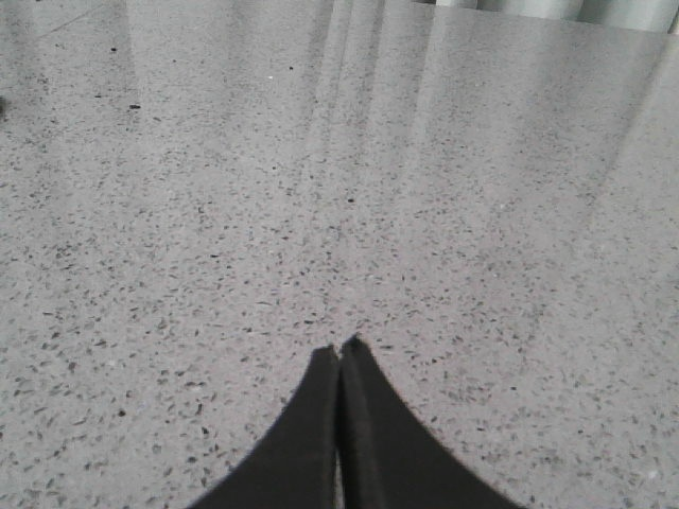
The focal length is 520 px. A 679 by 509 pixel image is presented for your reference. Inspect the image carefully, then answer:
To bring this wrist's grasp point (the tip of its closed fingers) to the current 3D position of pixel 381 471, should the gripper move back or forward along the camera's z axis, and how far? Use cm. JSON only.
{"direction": "back", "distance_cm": 4.9}

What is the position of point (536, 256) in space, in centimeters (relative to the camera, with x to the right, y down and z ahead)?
(8.4, 0.6, 22.9)

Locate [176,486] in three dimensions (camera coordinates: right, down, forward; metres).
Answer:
(-0.043, 0.063, 0.135)

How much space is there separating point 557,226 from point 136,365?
19.3 cm

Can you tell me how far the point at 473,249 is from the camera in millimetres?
228

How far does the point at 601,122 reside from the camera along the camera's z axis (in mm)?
357

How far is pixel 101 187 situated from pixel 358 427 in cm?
20.1

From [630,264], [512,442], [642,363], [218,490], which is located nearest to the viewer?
[218,490]

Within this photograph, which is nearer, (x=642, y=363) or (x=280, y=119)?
(x=642, y=363)

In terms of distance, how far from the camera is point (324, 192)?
0.253 meters

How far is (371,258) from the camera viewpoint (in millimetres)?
216

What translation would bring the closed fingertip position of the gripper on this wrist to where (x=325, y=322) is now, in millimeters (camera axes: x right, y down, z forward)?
(-7, -3, 68)

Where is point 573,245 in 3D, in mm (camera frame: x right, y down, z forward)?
(105, 1, 238)

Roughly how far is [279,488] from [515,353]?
136mm

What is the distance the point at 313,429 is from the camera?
7.9cm

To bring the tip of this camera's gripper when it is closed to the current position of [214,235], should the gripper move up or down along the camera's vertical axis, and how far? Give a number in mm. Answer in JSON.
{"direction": "up", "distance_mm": 35}

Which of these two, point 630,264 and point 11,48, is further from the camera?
point 11,48

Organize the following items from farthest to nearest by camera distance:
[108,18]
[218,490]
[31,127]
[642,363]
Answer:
[108,18], [31,127], [642,363], [218,490]

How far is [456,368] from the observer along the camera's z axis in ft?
0.573

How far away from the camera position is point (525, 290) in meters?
0.210

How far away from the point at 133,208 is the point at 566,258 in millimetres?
190

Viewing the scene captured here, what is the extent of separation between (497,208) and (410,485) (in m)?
0.208

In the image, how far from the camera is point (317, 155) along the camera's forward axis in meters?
0.282

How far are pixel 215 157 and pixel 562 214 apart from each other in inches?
6.98

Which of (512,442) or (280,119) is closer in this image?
(512,442)

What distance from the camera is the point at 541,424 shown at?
0.526 ft

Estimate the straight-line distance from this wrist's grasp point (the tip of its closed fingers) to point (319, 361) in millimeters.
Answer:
17
